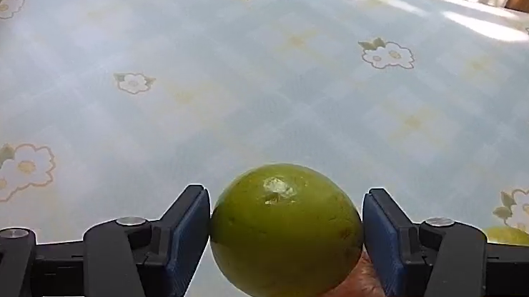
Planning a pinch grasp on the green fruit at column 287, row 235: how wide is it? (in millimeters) Around 42 millimetres.
